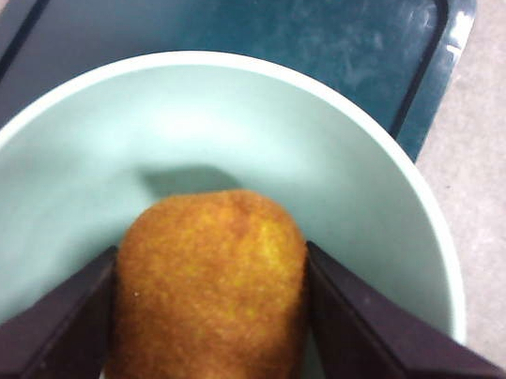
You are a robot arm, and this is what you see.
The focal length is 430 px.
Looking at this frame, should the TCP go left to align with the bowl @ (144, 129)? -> Yes.
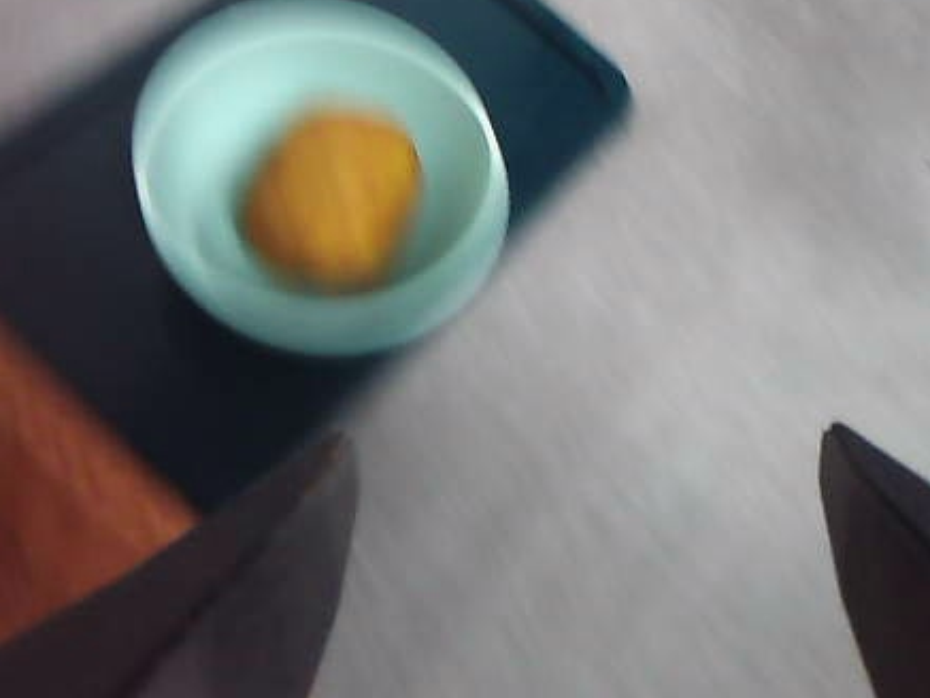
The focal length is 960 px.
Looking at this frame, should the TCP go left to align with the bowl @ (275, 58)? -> Yes.
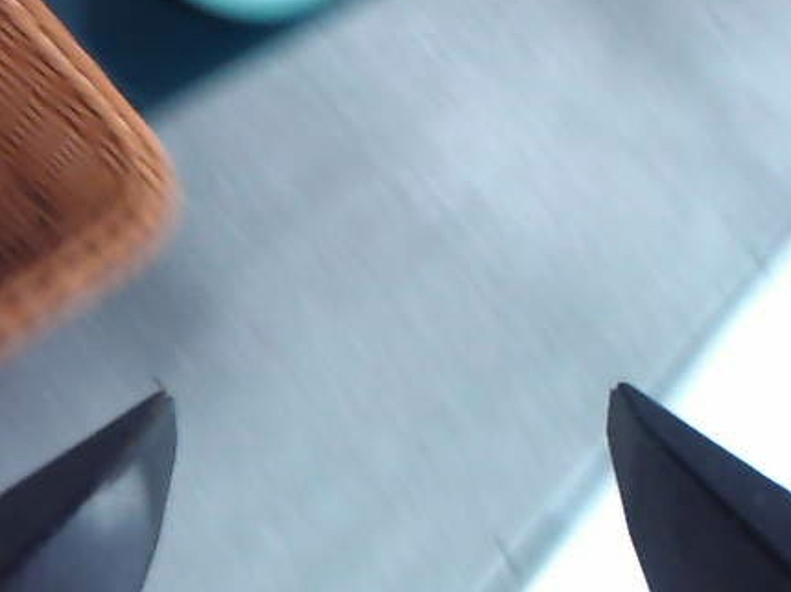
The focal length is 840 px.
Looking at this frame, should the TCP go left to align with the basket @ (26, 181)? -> Yes.
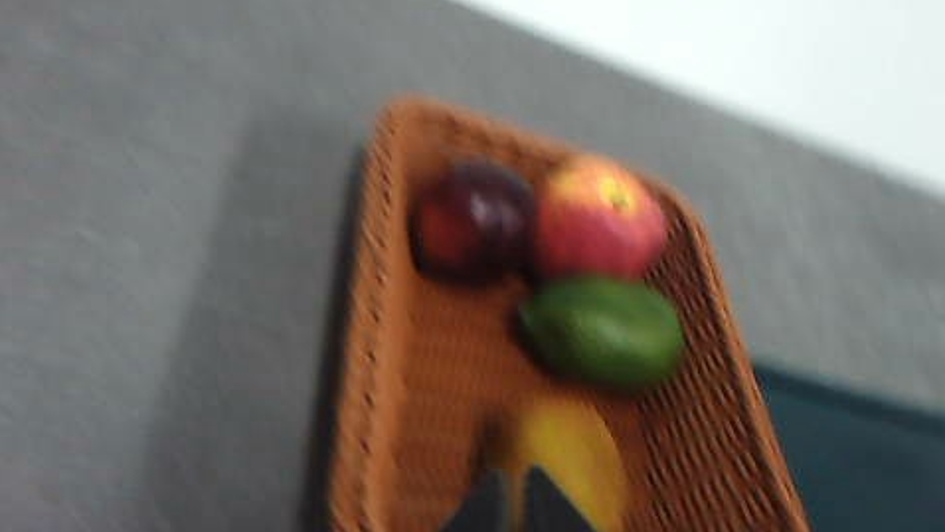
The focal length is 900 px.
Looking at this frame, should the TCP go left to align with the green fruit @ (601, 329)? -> No.
